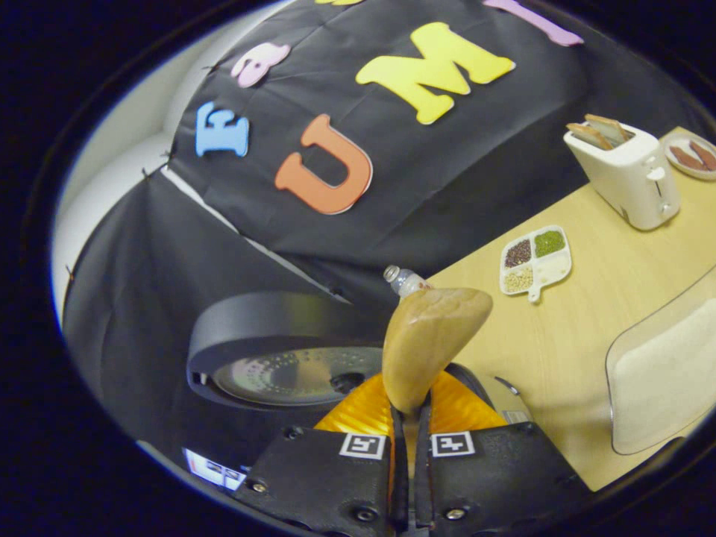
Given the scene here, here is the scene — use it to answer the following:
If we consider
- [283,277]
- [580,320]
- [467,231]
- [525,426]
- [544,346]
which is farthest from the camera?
[283,277]

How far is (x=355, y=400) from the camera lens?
9.8 centimetres

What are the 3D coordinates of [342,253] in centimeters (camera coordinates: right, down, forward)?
(-5.3, -5.8, 80.7)

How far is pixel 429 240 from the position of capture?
2.301 feet

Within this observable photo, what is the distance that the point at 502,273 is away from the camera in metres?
0.459

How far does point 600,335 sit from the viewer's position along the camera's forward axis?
0.191m

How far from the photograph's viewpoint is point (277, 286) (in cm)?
80.5

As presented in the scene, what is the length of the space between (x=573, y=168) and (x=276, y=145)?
2.809ft

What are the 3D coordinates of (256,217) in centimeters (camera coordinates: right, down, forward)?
(-36.3, -19.9, 76.6)

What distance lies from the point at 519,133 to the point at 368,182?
446mm

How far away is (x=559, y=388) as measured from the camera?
207 mm

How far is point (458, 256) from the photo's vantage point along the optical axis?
2.302 ft

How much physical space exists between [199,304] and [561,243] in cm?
117.0

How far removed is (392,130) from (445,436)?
0.675 metres

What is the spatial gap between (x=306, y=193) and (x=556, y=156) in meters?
0.727

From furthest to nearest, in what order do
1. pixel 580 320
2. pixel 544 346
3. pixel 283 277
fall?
pixel 283 277 > pixel 544 346 > pixel 580 320

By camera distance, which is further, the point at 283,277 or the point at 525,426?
the point at 283,277

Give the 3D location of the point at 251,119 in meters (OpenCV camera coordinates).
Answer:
(-0.377, -0.534, 0.567)

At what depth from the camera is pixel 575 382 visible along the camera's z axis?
0.618ft

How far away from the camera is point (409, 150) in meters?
0.552

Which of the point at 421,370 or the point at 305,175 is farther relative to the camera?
the point at 305,175

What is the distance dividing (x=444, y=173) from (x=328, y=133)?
354mm
